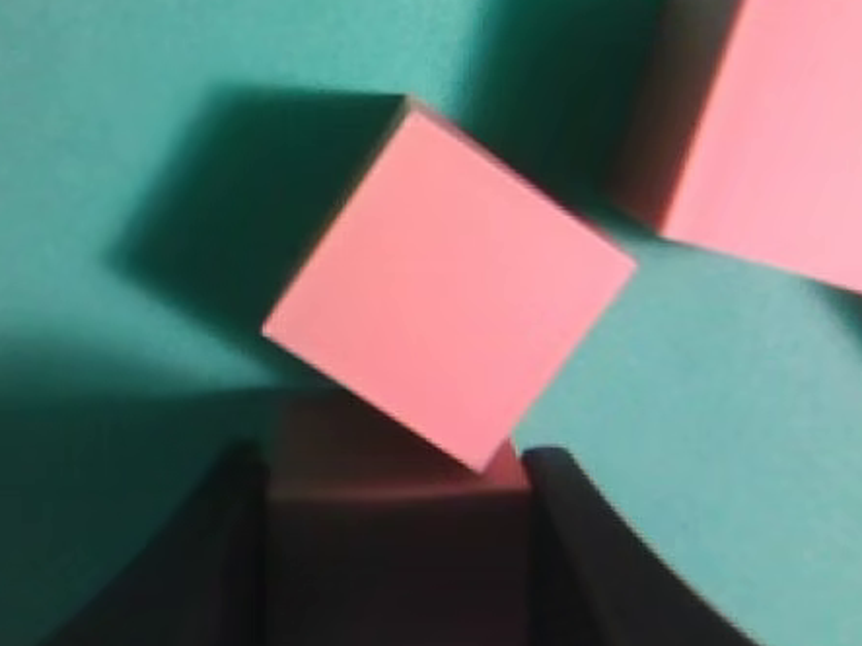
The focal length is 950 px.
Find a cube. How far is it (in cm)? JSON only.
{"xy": [397, 547], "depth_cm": 10.5}
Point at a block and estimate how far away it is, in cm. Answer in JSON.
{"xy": [816, 109], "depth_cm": 10.2}
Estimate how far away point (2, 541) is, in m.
0.143
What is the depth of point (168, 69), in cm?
13.1
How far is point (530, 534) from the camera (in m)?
0.107
